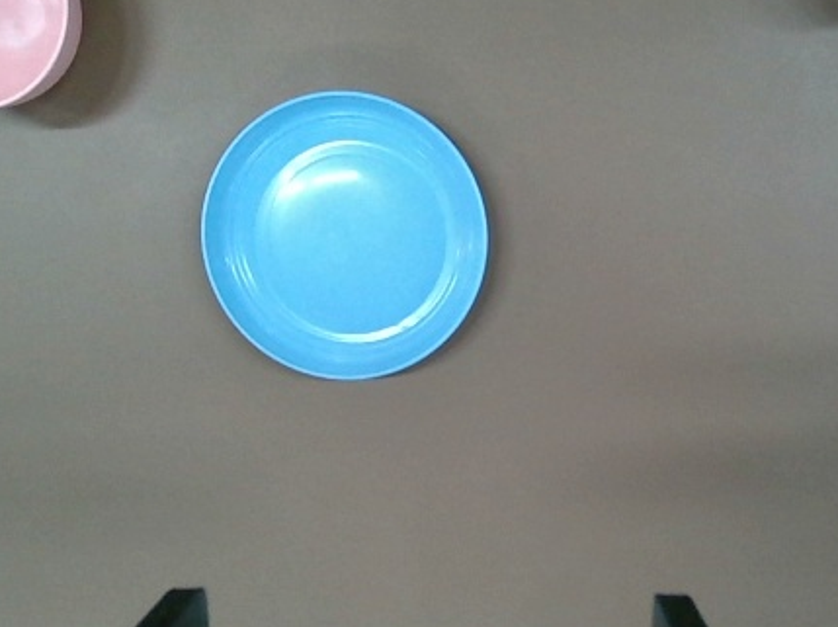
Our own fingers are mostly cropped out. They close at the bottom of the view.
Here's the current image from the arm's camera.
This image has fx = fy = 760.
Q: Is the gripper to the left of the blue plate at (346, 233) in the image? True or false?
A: false
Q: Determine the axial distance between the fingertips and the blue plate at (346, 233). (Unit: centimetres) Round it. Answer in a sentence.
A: The forward offset of the blue plate at (346, 233) from the gripper's fingertips along the approach axis is 39 cm.
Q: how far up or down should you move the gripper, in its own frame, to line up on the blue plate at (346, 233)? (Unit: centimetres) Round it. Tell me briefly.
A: Move the gripper 9 cm up.
